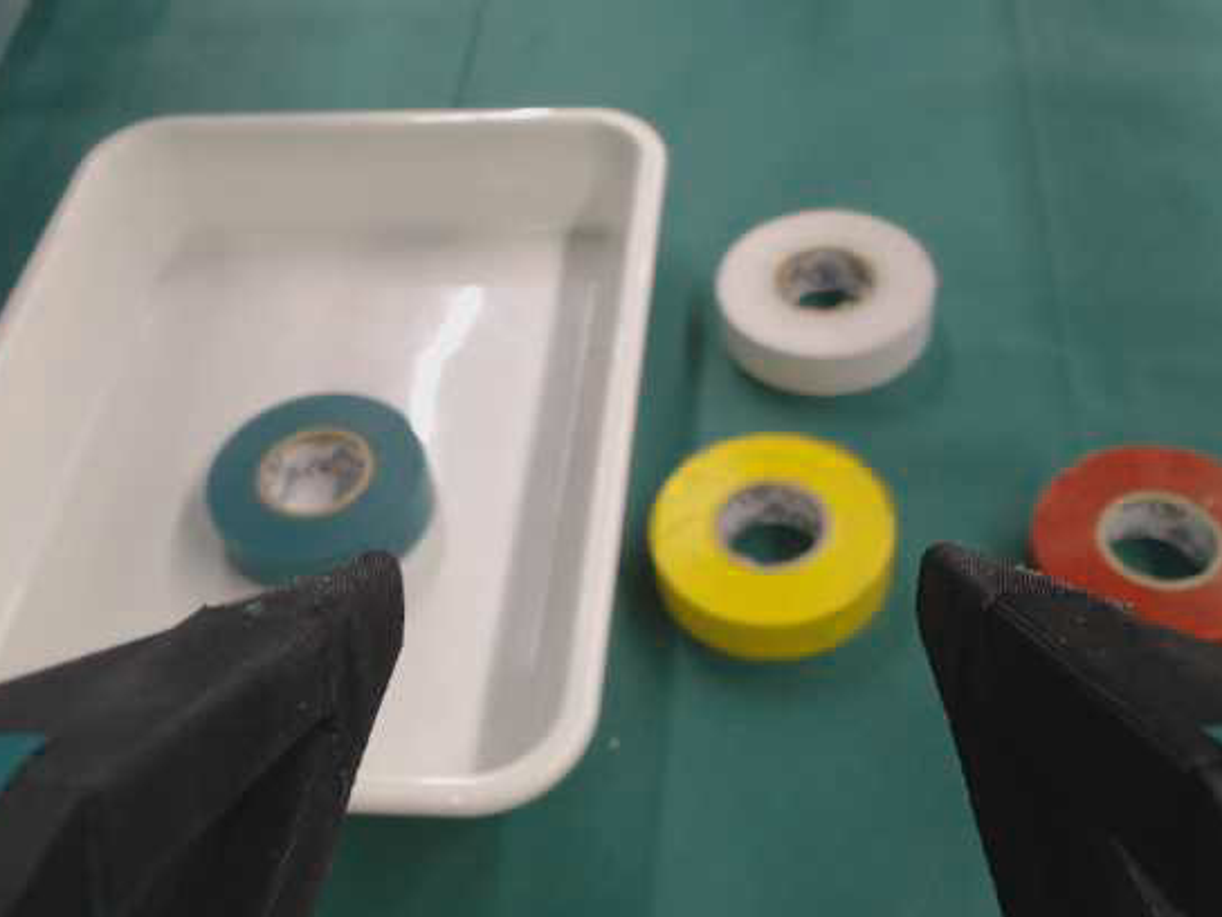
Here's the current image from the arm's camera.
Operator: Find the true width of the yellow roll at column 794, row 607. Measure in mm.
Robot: 73
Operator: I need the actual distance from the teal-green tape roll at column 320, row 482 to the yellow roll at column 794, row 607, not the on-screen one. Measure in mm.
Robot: 163
